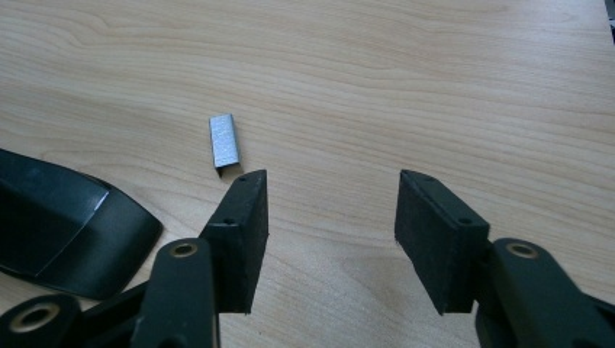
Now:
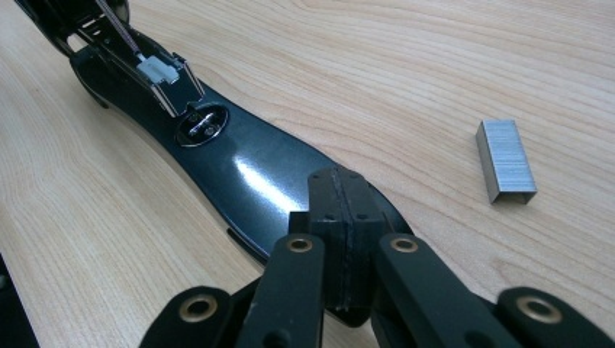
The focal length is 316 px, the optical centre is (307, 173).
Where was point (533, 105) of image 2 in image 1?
[256, 99]
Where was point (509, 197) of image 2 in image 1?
[230, 170]
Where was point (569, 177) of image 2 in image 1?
[273, 146]
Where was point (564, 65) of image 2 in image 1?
[279, 67]
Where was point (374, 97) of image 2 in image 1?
[138, 116]
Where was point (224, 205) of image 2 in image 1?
out of view
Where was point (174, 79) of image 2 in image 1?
out of view
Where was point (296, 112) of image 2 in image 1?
[68, 141]
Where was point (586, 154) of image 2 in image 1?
[285, 128]
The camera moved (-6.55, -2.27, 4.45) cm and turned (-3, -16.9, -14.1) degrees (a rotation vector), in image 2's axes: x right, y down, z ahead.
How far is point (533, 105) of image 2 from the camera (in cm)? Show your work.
Same point in image 1: (256, 99)
Lens distortion: small
Corrected for the turn = (256, 99) rotated by (3, 16.9, 14.1) degrees = (371, 82)
Shift in x = 371 - 533 = -162 px
Pixels from centre = 371 - 307 = 64 px
Depth = (focal length × move right - pixels from centre × move ahead) / shift = (316 × (-6.55) - 64 × 4.45) / (-162) = (-2069.8 - 284.8) / (-162) = -2354.6 / (-162) = 14.5 cm
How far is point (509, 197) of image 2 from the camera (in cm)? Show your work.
Same point in image 1: (230, 170)
Lens distortion: small
Corrected for the turn = (230, 170) rotated by (3, 16.9, 14.1) degrees = (329, 147)
Shift in x = 329 - 509 = -180 px
Pixels from centre = 329 - 307 = 22 px
Depth = (focal length × move right - pixels from centre × move ahead) / shift = (316 × (-6.55) - 22 × 4.45) / (-180) = (-2069.8 - 97.9) / (-180) = -2167.7 / (-180) = 12.0 cm
